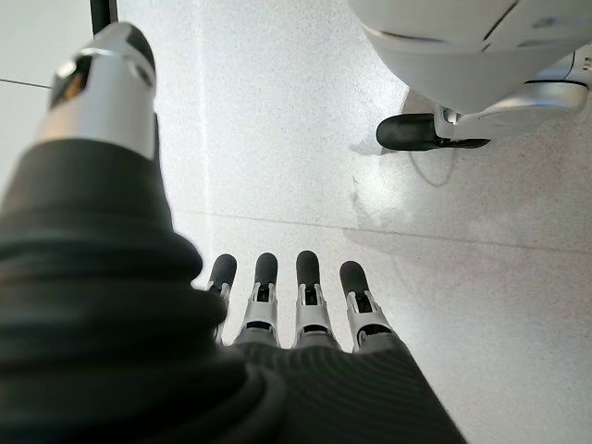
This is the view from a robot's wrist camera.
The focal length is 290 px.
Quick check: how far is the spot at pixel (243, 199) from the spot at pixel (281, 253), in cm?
17.8 centimetres.
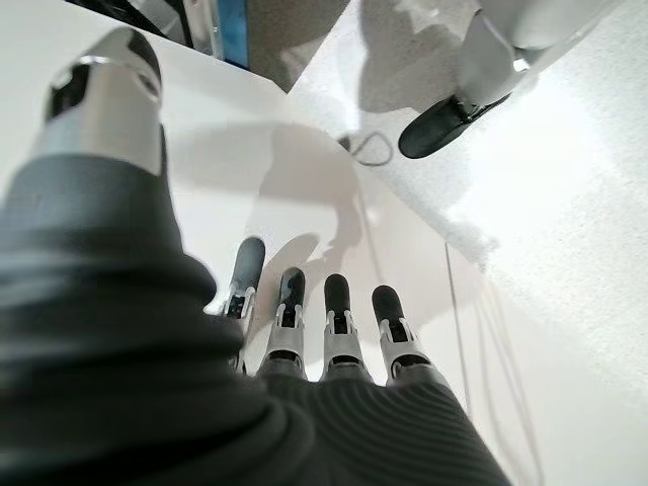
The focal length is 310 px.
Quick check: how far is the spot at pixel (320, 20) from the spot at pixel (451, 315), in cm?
55.9 centimetres.
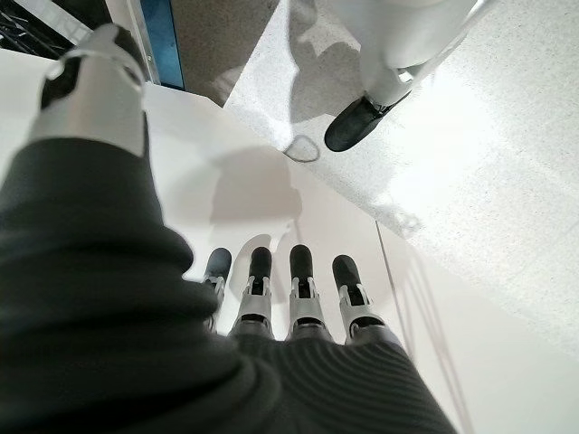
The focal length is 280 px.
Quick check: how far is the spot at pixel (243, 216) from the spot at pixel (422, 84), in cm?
47.7 centimetres.
